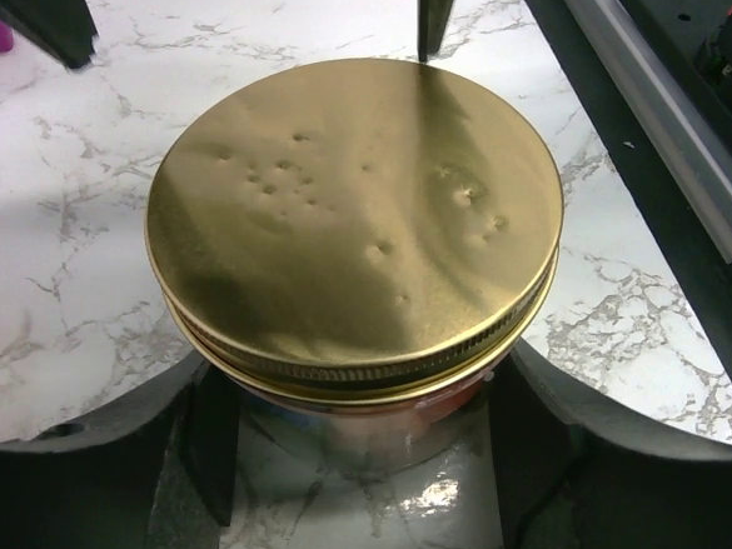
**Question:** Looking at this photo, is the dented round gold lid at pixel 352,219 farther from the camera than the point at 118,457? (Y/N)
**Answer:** Y

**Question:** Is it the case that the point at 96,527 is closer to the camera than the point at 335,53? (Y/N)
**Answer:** Y

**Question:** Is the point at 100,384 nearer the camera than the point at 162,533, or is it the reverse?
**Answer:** The point at 162,533

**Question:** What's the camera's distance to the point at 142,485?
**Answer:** 2.7 in

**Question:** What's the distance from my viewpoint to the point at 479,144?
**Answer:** 3.9 in

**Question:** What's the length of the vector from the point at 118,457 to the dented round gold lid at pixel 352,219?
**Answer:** 2.0 in

